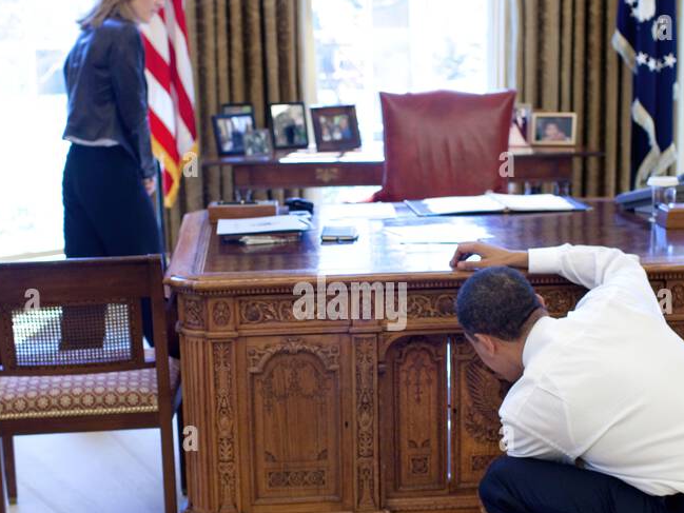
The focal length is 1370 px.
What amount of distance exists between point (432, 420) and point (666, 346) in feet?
3.20

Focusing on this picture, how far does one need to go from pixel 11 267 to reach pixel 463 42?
4134mm

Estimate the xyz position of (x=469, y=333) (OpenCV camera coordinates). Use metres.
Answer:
(0.28, 0.17, 3.06)

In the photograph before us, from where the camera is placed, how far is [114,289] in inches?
145

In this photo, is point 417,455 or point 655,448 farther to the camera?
point 417,455

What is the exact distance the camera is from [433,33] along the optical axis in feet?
23.8

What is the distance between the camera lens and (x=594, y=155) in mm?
6786

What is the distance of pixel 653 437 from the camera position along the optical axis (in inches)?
113

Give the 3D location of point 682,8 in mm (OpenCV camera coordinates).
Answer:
(1741, -1263, 7118)

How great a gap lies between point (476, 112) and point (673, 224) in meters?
1.61

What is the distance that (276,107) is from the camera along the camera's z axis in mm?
6712

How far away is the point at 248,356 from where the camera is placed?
3654 mm

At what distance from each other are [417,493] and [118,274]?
3.39 ft

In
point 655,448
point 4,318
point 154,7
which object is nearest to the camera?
point 655,448

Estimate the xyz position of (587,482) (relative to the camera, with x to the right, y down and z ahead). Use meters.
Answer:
(0.54, 0.50, 2.99)

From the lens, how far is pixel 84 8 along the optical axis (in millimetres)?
6969

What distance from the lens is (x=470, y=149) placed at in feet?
18.5

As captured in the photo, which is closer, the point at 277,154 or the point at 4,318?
the point at 4,318

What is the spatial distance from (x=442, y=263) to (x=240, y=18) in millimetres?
3403

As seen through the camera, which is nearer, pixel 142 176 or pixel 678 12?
pixel 142 176

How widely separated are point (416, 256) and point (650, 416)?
114 centimetres

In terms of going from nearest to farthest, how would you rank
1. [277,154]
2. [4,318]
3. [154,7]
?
[4,318] < [154,7] < [277,154]

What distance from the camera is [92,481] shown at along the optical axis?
4495 millimetres
